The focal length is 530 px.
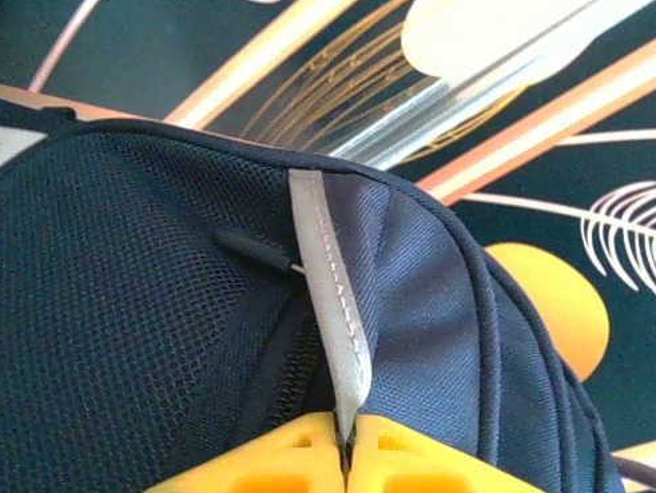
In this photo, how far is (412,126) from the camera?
0.608m

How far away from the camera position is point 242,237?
0.146 meters

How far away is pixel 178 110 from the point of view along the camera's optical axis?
42.8 cm

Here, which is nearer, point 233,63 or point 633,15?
point 233,63

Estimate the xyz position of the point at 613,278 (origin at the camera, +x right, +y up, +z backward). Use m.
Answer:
(0.289, -0.032, -0.529)

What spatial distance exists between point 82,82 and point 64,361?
0.276 m

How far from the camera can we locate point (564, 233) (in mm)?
551

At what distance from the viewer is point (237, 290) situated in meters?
0.141

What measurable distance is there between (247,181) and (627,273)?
0.496 meters

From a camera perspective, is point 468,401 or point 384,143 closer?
point 468,401

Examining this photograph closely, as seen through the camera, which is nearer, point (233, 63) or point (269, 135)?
point (233, 63)

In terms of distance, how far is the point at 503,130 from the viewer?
58.0 centimetres

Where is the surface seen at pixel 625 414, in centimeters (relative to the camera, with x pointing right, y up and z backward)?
(30.2, -17.1, -52.7)

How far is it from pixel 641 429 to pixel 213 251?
54.0 centimetres

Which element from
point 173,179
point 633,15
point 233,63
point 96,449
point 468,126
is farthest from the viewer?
point 468,126

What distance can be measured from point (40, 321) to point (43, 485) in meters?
0.042

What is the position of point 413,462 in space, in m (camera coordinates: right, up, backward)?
(0.012, -0.030, -0.072)

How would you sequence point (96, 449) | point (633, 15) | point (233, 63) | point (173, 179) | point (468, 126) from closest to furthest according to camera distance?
point (96, 449)
point (173, 179)
point (233, 63)
point (633, 15)
point (468, 126)

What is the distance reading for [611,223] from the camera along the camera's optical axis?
0.529m

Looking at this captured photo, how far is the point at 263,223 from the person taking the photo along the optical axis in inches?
5.77

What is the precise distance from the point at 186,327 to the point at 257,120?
388 millimetres

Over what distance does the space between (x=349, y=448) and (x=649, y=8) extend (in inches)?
23.04

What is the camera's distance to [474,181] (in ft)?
1.961
